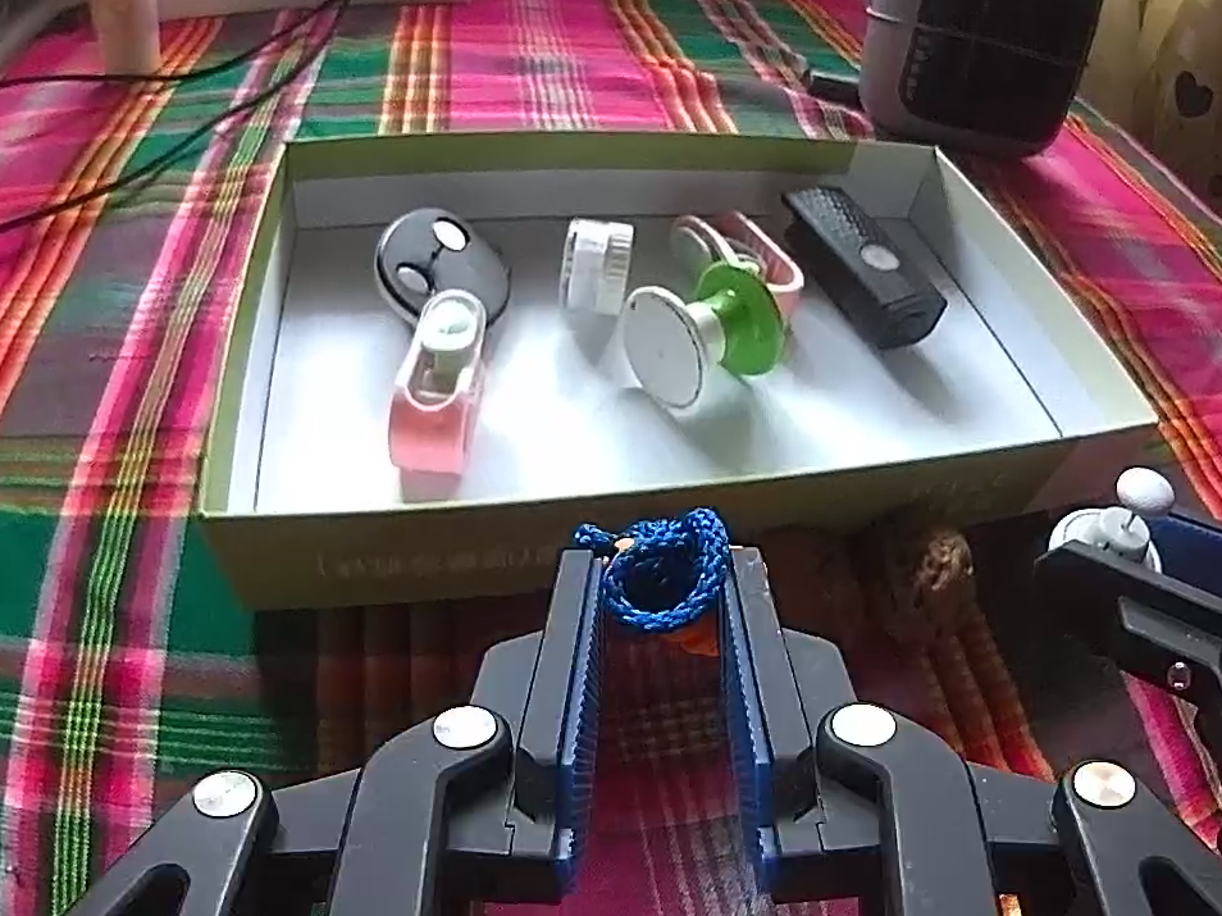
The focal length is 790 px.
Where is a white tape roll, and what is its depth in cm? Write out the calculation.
Location: (598, 264)
Edges: (589, 316), (601, 220)
Size in the image = √((601 − 589)² + (316 − 220)²) = 97 px
True size ≈ 2.8 cm
Depth = focal length × true size / size in the image = 790 × 2.8 / 97 = 22.8 cm
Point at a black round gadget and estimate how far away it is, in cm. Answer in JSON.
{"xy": [436, 258], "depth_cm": 21.6}
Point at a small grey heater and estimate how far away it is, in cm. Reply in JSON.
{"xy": [986, 21], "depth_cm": 32.4}
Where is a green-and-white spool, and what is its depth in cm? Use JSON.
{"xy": [705, 322], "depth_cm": 20.4}
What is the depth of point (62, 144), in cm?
27.2
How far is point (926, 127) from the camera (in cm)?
36.2
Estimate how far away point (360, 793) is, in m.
0.066
